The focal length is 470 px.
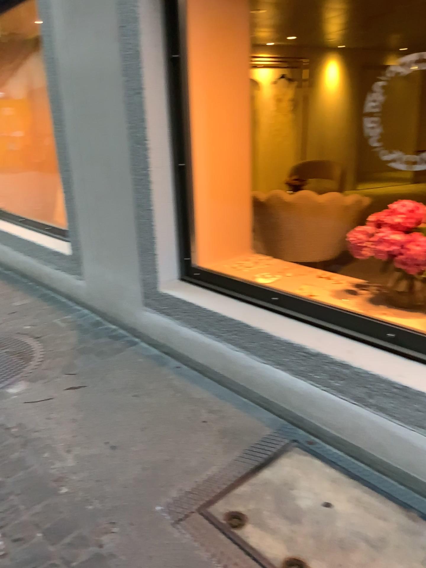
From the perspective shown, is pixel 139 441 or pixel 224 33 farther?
pixel 224 33

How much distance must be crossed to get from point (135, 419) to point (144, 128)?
4.35 ft

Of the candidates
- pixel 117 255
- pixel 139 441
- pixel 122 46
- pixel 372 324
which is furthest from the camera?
pixel 117 255

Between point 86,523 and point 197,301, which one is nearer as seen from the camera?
point 86,523

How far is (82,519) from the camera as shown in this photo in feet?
4.91

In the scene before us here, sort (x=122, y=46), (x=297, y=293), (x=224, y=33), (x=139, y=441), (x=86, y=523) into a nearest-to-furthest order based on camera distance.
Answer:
(x=86, y=523) < (x=139, y=441) < (x=297, y=293) < (x=122, y=46) < (x=224, y=33)

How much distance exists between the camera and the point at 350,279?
2.29m

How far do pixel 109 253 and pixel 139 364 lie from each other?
684 millimetres

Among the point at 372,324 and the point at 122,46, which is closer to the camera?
the point at 372,324

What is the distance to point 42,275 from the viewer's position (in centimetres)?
358

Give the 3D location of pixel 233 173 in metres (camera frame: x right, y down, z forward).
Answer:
(0.11, -0.56, 2.54)

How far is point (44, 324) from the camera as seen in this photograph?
9.71 ft

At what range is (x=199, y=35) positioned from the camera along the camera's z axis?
2242 millimetres

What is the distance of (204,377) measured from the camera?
2266 mm

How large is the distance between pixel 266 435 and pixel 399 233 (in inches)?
36.9

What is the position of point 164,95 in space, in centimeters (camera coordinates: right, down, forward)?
(-22, -85, 221)

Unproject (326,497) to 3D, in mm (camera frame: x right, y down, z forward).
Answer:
(371, 712, 1536)

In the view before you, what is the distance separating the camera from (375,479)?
62.9 inches

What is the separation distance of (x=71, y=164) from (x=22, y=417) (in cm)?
148

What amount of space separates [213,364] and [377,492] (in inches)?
35.4

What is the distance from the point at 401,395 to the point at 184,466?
0.79m

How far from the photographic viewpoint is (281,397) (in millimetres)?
1911

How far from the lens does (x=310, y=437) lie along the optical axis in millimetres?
1824
